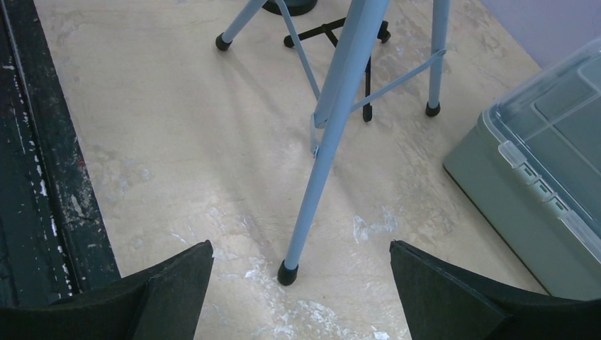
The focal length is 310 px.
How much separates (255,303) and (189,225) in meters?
0.107

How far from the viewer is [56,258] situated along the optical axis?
290mm

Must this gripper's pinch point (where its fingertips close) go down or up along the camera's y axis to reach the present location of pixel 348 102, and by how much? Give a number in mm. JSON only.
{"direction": "up", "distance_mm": 83}

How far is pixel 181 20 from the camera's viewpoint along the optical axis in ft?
1.432

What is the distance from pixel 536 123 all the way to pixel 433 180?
142 millimetres

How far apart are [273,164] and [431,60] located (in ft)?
0.674

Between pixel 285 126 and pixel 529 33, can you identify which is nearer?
pixel 285 126

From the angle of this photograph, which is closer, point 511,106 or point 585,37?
point 511,106

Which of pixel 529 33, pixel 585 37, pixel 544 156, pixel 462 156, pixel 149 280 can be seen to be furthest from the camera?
pixel 529 33

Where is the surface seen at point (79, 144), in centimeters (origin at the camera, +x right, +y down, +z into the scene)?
(-25.8, -3.4, 34.6)

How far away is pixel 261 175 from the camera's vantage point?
1.195 feet

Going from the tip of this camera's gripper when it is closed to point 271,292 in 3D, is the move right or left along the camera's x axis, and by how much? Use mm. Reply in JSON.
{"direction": "left", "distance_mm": 33}

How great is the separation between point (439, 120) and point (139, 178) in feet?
1.314

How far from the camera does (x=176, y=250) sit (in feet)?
1.035

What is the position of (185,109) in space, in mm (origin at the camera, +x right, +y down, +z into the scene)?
(-150, -80, 382)

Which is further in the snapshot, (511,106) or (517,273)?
(517,273)

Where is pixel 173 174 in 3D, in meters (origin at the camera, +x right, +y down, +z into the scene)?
(-0.150, 0.001, 0.346)

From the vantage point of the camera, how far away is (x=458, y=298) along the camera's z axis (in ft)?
0.274

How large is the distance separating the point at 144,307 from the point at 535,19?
0.687m

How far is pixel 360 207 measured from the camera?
36.9 centimetres

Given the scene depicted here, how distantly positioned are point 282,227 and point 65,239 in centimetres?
21.7

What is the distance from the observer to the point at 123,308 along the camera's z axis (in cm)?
7.3

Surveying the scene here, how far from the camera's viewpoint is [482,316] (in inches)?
2.86

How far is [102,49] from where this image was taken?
39.6 centimetres

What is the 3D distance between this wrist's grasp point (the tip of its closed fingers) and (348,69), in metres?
0.115

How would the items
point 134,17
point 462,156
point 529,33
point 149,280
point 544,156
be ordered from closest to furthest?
point 149,280 < point 544,156 < point 462,156 < point 134,17 < point 529,33

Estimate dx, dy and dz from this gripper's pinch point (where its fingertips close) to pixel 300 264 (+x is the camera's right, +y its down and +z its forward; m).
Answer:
(-0.004, 0.062, 0.184)
